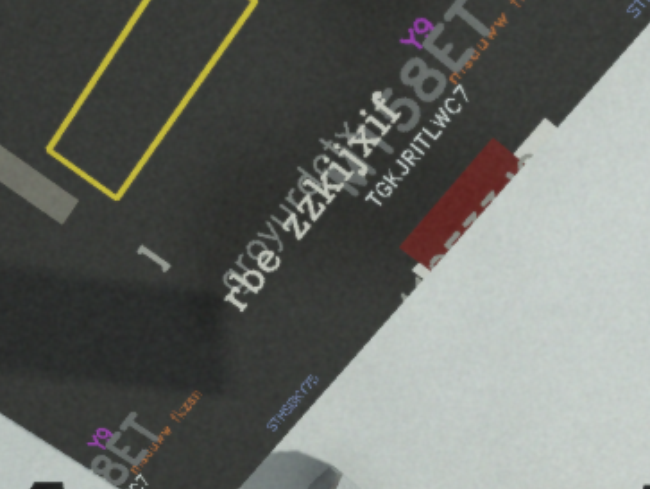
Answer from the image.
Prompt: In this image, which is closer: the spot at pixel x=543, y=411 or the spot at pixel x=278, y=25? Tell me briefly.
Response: The nearer one is the spot at pixel x=278, y=25.

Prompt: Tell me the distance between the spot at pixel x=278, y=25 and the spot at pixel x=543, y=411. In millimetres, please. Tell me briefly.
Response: About 96mm, straight-line.

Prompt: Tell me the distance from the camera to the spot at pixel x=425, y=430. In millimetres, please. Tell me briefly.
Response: I'd estimate 164mm.

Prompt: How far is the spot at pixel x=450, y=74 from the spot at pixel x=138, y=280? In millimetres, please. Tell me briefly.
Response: Approximately 70mm.

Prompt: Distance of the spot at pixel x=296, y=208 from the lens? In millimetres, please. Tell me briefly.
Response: Around 139mm.

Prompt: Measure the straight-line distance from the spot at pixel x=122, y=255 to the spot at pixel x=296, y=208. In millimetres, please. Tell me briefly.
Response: The distance is about 34mm.

